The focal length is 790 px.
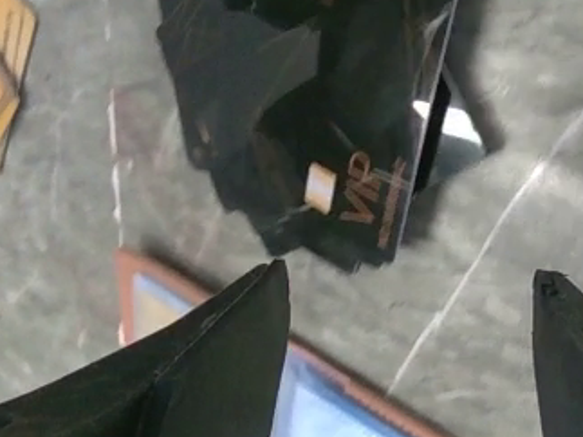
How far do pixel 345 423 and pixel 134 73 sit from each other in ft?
0.42

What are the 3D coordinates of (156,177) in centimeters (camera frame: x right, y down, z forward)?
(-4.4, -1.4, 27.2)

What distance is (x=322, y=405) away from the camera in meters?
0.24

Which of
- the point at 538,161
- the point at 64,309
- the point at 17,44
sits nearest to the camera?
the point at 538,161

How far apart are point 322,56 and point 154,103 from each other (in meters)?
0.09

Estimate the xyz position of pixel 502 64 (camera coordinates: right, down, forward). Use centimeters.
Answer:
(4.6, -3.4, 16.6)

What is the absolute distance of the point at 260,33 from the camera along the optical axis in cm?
20.2

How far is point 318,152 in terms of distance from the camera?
20.2 centimetres

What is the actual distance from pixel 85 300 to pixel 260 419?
8.63 inches

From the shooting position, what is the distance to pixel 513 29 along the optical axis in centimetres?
16.2

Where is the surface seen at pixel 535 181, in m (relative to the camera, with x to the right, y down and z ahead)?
(0.055, -0.008, 0.171)

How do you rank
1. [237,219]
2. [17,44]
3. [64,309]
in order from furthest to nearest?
[64,309]
[17,44]
[237,219]

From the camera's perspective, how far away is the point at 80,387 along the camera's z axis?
9.5cm

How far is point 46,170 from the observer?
321 millimetres

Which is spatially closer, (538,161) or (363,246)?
(538,161)

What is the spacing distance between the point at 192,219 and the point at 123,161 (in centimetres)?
3.5

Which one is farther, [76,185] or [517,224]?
[76,185]

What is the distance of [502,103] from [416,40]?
0.02 metres

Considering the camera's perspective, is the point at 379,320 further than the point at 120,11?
No

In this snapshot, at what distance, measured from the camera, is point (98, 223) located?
1.011 feet

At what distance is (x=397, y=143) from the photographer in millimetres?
183

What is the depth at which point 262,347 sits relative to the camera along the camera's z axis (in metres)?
0.13

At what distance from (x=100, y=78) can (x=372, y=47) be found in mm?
127
